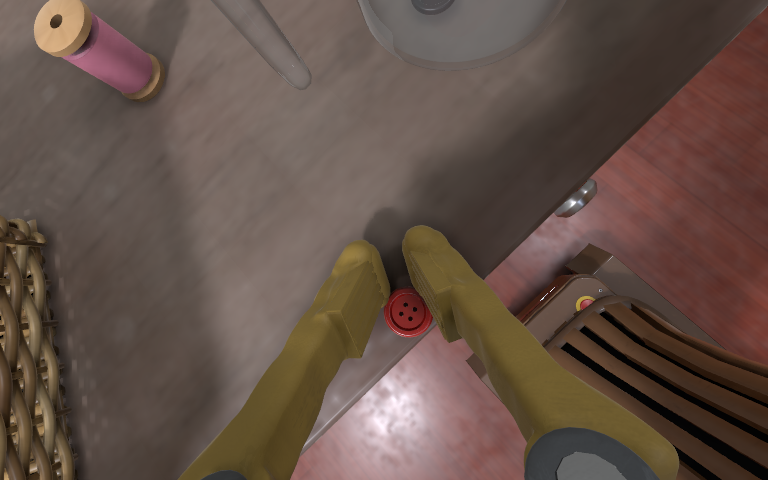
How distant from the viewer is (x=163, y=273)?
166 millimetres

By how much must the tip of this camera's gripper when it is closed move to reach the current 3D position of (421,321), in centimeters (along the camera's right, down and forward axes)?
(1.1, 2.5, 0.0)

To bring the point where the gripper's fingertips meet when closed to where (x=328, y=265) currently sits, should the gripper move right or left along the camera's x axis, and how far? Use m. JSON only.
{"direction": "left", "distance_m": 0.031}

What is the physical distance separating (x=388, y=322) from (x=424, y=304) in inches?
0.69

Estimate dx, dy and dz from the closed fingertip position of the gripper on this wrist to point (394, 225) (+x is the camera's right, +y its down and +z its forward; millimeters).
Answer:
(0, -16, 10)

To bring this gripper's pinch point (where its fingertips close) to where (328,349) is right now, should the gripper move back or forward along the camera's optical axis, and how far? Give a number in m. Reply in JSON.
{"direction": "back", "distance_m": 0.038}

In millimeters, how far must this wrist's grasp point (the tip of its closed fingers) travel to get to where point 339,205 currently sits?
40

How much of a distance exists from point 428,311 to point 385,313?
0.019 metres

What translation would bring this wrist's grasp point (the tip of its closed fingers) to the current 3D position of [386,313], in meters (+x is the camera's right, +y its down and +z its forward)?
(-0.004, 0.022, 0.002)

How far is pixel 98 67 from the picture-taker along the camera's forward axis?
154 millimetres

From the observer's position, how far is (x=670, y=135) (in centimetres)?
92.3

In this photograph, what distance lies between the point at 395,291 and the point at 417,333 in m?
0.020

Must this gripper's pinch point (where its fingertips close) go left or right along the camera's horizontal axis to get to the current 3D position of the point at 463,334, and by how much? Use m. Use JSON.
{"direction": "right", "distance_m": 0.019}

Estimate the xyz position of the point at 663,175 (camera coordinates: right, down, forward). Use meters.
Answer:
(0.803, -0.185, 0.914)

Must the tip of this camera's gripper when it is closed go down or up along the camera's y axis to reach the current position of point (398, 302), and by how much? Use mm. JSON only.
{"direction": "down", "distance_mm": 18}

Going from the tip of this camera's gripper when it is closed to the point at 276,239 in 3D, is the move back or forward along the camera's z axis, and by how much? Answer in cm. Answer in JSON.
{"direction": "forward", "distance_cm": 2.0}

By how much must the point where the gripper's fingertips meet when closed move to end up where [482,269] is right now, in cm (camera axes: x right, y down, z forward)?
(3.7, 0.3, 0.0)

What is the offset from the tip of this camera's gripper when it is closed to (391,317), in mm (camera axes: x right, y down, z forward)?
(-2, 24, 2)

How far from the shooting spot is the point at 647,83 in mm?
132

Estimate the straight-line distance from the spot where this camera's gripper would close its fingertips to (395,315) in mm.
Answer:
24
